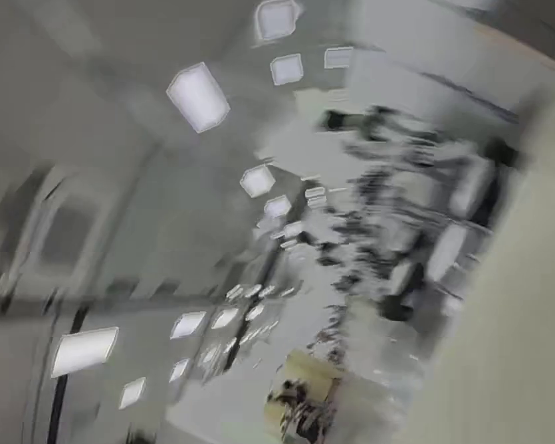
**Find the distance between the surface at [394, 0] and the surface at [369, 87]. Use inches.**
61.1 in

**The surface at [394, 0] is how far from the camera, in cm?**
259.1 cm

